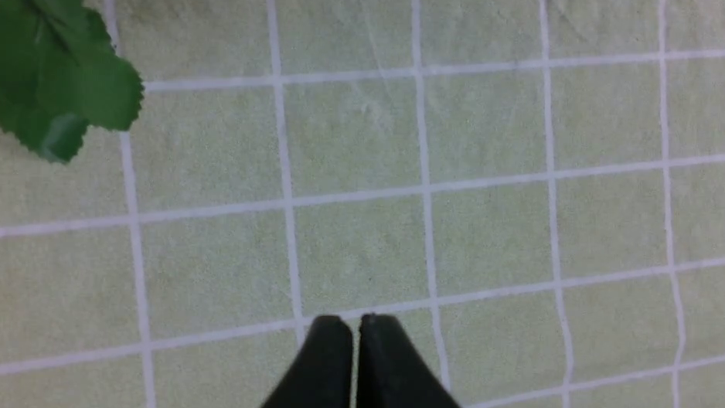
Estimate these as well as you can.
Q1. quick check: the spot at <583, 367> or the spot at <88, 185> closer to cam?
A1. the spot at <88, 185>

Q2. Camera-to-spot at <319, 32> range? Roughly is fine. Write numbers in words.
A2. nine inches

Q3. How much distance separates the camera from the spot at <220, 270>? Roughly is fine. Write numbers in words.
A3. nine inches

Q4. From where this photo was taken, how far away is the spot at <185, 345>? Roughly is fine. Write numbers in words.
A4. nine inches

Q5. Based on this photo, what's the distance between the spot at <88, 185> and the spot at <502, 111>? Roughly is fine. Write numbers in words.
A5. five inches

